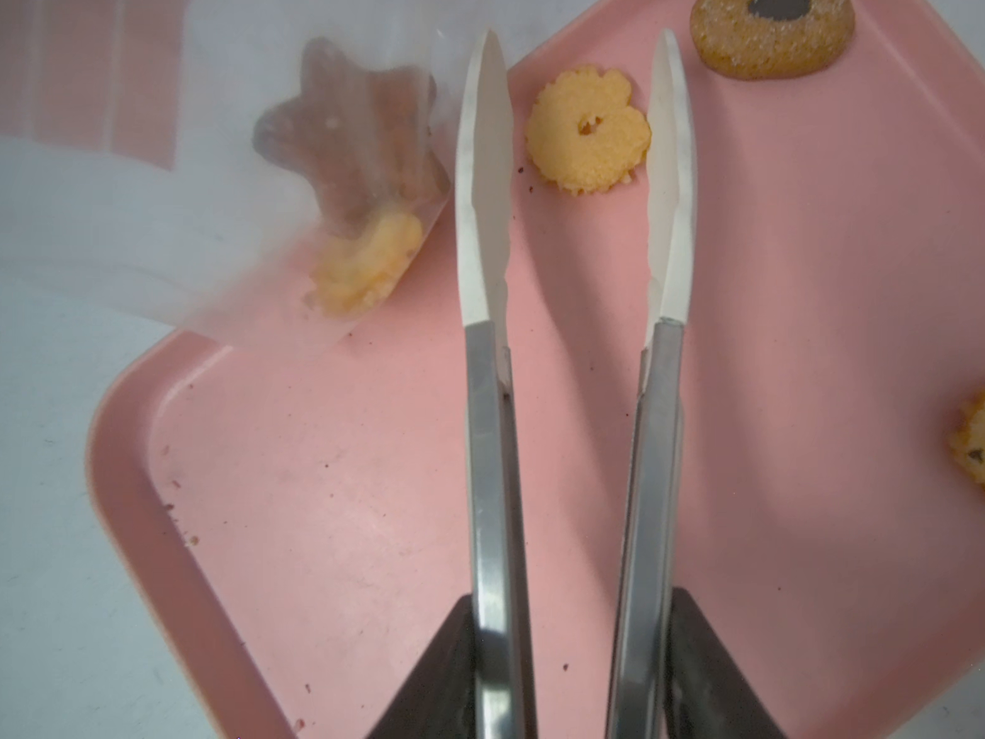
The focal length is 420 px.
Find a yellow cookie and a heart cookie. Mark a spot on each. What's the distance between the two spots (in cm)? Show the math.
Yellow cookie: pixel (369, 259), depth ≈ 14.1 cm
Heart cookie: pixel (768, 41), depth ≈ 15.1 cm
Gap in the image plane ≈ 15.7 cm
Depth gap = 15.1 - 14.1 = 1.0 cm
Distance = √(gap in the image plane² + depth gap²) = √(15.7² + 1.0²) = 15.7 cm
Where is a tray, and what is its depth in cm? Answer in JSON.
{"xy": [369, 507], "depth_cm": 14.6}
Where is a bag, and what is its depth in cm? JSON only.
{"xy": [107, 199], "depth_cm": 16.0}
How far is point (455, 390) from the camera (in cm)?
14.9
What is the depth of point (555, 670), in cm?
13.5
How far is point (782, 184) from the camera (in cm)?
15.2
